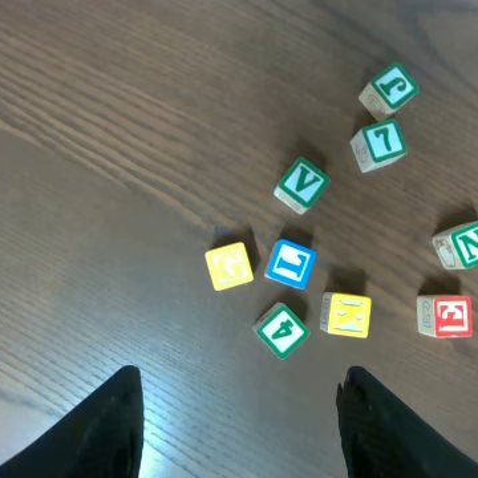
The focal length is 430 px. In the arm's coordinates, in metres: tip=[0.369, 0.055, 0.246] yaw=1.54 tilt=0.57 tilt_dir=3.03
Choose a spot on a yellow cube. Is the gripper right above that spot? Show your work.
Yellow cube: at (227, 259)
Where the gripper would land: (219, 317)
Error right in the image ≈ 0.005 m
Error up in the image ≈ 0.045 m
Image right, in the arm's axes = (cos(yaw), sin(yaw)) = (cos(1.54), sin(1.54)) = (0.031, 1.000)
Image up, in the arm's axes = (-sin(yaw), cos(yaw)) = (-1.000, 0.031)
Move = error right × image right + error up × image up = 0.005 × (0.031, 1.000) + 0.045 × (-1.000, 0.031) = (-0.045, 0.006) m
New position = tip + move = (0.369, 0.055) + (-0.045, 0.006) = (0.324, 0.061) m
Length of the move = √((-0.045)² + 0.006²) = 0.045 m
Lined up (within 0.02 m)? 0.045 ≥ 0.02, so no
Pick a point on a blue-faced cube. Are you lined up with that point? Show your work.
Blue-faced cube: at (292, 258)
Where the gripper would land: (219, 317)
Error right in the image ≈ 0.054 m
Error up in the image ≈ 0.047 m
Image right, in the arm's axes = (cos(yaw), sin(yaw)) = (cos(1.54), sin(1.54)) = (0.031, 1.000)
Image up, in the arm's axes = (-sin(yaw), cos(yaw)) = (-1.000, 0.031)
Move = error right × image right + error up × image up = 0.054 × (0.031, 1.000) + 0.047 × (-1.000, 0.031) = (-0.045, 0.055) m
New position = tip + move = (0.369, 0.055) + (-0.045, 0.055) = (0.324, 0.110) m
Length of the move = √((-0.045)² + 0.055²) = 0.071 m
Lined up (within 0.02 m)? 0.071 ≥ 0.02, so no
